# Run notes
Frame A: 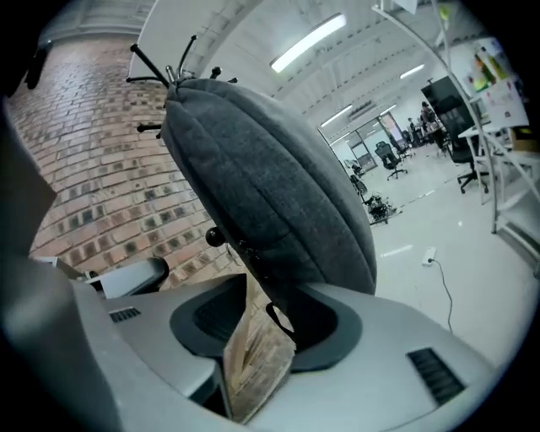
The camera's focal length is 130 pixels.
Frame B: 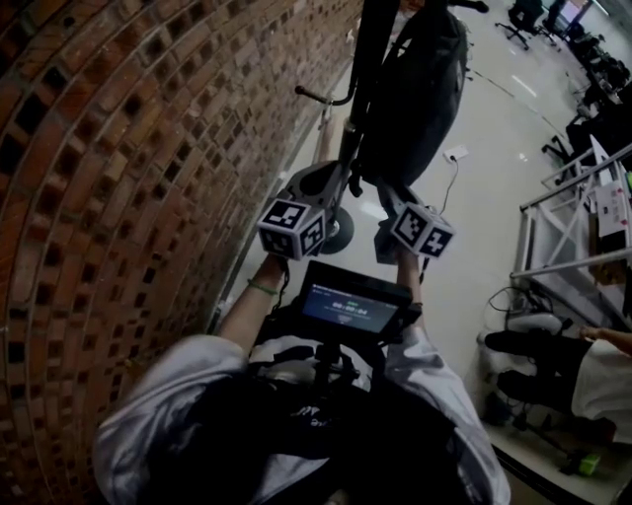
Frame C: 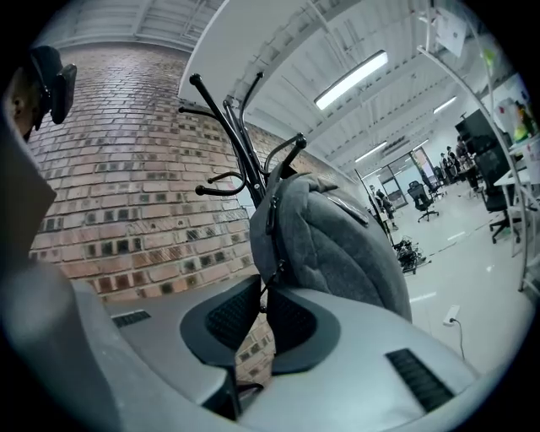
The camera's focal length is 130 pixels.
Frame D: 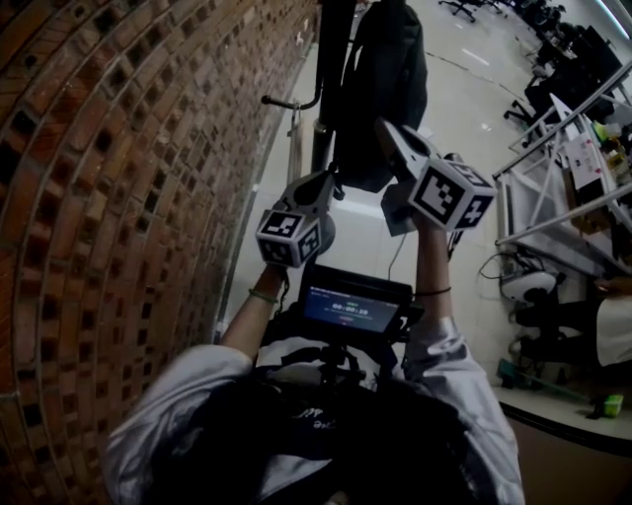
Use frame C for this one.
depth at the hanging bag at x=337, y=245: 102 mm.
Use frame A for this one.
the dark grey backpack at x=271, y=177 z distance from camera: 96 mm.
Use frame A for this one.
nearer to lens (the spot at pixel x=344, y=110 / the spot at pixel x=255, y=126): The spot at pixel x=255, y=126.
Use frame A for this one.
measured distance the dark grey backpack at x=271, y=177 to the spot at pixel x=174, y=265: 536 mm.
